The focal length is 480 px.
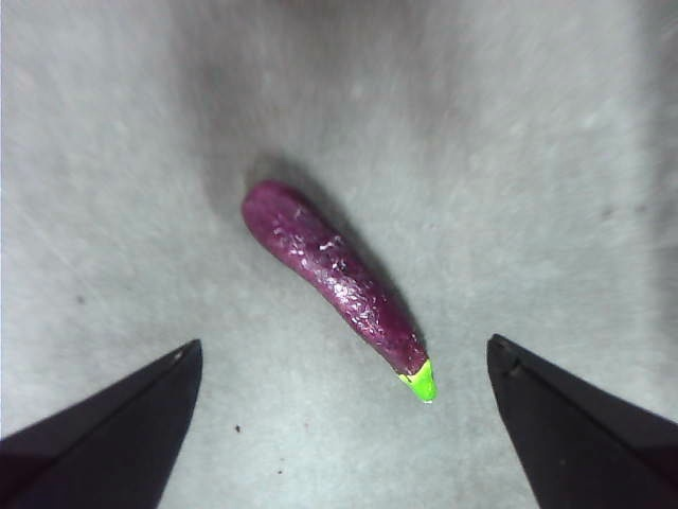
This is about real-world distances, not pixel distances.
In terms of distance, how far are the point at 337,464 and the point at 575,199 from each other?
235 millimetres

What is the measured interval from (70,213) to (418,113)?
22.2 cm

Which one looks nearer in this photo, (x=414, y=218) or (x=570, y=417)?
(x=570, y=417)

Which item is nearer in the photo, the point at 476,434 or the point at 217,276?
the point at 217,276

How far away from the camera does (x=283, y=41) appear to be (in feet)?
0.972

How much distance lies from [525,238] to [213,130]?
0.211m

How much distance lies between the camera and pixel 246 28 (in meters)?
0.294

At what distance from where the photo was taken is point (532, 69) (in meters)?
0.313

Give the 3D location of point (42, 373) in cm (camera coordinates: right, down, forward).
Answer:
(-18.4, 7.2, 29.3)

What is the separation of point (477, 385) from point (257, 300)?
0.155 m

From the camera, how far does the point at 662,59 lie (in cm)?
32.1

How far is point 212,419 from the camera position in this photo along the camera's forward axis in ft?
0.999

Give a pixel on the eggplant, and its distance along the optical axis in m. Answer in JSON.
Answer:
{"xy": [334, 280], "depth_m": 0.271}

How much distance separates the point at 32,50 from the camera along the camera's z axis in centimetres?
28.3

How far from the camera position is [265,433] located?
1.012 feet

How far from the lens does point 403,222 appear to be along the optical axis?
1.016 ft

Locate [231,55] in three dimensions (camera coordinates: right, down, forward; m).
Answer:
(-0.070, -0.121, 0.294)
